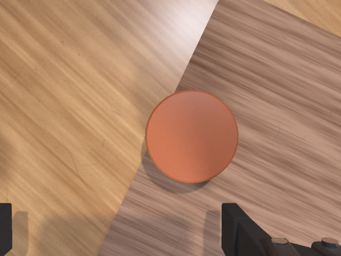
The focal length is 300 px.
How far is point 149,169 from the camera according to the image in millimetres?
166

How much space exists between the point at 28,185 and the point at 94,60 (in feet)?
0.258

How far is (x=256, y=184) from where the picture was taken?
16.8 cm

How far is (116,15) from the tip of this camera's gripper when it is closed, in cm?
11.0

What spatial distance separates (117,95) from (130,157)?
35 millimetres

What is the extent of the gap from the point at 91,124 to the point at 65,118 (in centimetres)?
1.5

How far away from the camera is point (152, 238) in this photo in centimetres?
16.7

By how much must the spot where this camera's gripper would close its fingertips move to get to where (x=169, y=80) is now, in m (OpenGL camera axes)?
(0.024, 0.071, -0.028)

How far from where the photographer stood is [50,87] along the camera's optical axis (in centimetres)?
16.4

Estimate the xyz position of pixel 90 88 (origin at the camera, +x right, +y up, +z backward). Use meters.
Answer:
(-0.044, 0.022, -0.165)

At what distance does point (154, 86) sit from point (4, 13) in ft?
0.303

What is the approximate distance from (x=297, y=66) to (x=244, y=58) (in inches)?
1.13

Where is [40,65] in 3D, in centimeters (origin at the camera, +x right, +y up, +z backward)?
(-7.2, 3.5, -16.4)

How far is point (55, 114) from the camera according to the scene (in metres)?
0.164

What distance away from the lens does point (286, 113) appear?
0.168 metres

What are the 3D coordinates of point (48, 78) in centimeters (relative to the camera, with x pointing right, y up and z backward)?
(-6.7, 2.7, -16.4)

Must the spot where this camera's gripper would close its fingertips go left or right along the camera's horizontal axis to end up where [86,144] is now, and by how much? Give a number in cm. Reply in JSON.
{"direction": "left", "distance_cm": 2.2}

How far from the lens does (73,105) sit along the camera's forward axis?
165 mm

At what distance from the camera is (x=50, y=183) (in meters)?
0.165

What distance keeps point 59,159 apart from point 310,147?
0.138 m

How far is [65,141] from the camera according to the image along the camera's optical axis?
16.5 cm
